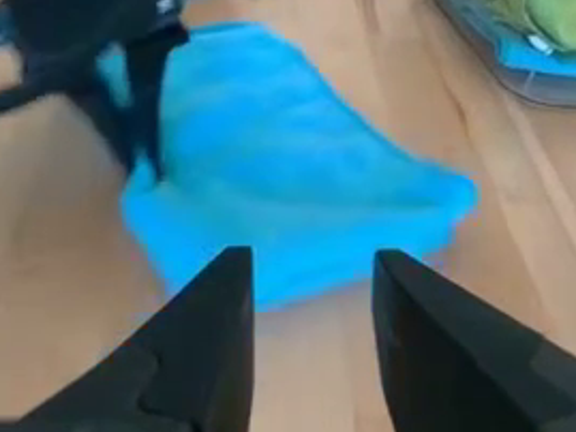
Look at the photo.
Please give distance of point column 144, row 131 from point column 258, row 9. Measure in millimeters. Answer in JSON. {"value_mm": 240}
So how far away from us is point column 440, row 184 in this picture in millimeters? Answer in JSON. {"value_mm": 341}
does the camera sit more than 700 mm from point column 542, row 43
Answer in JSON. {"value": false}
i need the depth for point column 65, row 371
Measure in millimeters. Answer in JSON. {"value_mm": 248}
distance camera point column 95, row 80
Measure in millimeters. Answer in JSON. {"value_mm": 280}
Guess how far point column 144, row 131 is from the lens. Measure in millimeters. Answer in JSON. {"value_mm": 306}
